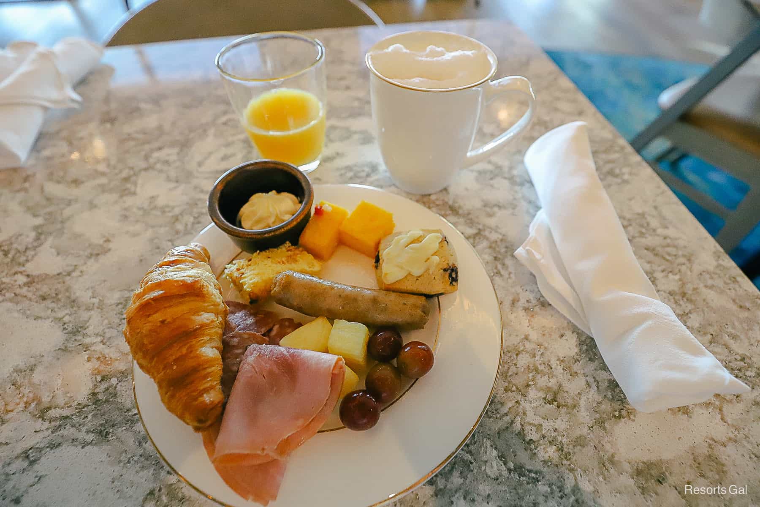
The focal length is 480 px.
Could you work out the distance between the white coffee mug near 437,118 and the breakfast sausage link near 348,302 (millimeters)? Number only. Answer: 137
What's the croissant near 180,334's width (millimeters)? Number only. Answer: 53
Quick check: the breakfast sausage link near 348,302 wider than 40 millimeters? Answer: no
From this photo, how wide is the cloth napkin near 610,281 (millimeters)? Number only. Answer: 57
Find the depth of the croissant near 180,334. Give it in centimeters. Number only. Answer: 26.6
